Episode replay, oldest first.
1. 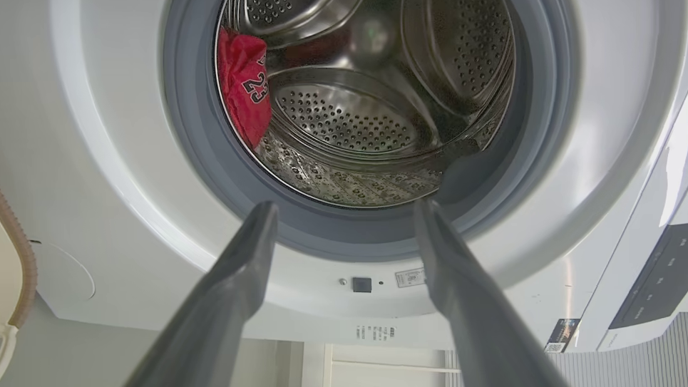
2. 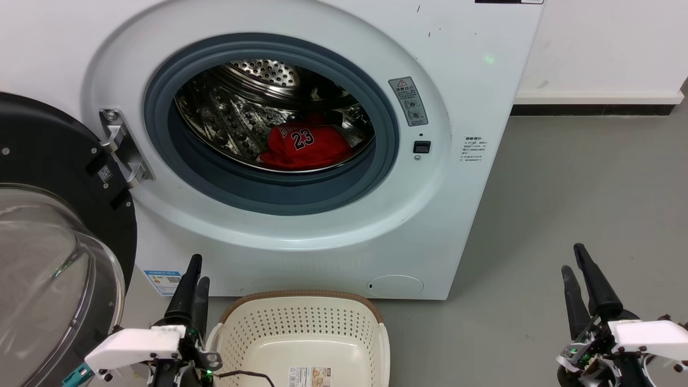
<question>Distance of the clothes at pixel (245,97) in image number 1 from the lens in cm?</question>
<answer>45.5</answer>
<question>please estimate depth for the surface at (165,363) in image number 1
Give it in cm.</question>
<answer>6.7</answer>
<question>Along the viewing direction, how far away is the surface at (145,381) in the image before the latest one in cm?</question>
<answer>6.4</answer>
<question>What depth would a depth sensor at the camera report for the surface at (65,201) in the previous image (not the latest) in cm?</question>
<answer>37.5</answer>
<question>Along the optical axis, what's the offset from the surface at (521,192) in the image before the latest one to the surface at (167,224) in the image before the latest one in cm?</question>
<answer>6.4</answer>
